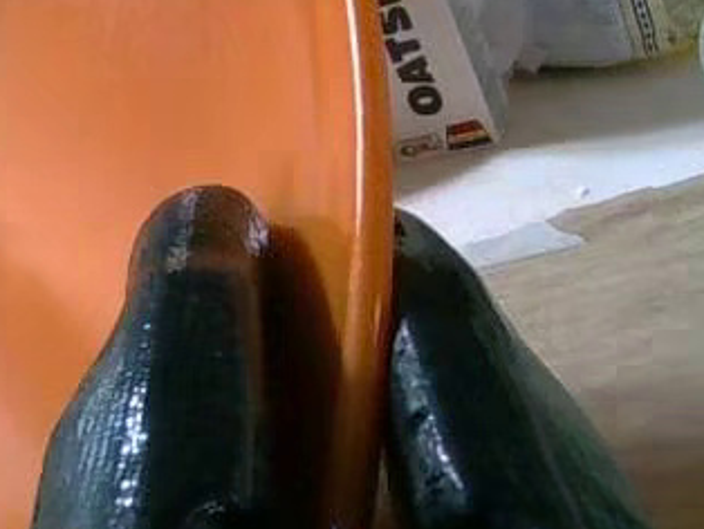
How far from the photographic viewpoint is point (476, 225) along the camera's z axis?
308 millimetres

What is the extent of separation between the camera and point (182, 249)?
7.4 centimetres

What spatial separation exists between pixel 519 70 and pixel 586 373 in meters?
0.245

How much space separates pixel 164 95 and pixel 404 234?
0.071m

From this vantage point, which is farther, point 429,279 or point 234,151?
point 234,151

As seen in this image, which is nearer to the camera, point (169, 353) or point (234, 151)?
point (169, 353)

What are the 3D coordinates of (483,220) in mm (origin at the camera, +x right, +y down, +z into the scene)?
(43, -15, 310)

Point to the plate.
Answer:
(110, 164)

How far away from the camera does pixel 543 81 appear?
413 millimetres

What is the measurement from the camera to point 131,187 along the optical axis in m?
0.147

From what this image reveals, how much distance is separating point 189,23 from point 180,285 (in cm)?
7.7

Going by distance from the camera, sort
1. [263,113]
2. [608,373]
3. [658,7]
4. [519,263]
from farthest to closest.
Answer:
[658,7]
[519,263]
[608,373]
[263,113]

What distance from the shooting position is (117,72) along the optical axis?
0.155 m

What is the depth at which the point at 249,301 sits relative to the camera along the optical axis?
0.071 meters

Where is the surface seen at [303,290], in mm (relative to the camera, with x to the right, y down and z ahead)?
(-4, 2, 82)

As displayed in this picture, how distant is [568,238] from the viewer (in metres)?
0.278

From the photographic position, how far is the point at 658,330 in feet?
0.734

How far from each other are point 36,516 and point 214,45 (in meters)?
0.082
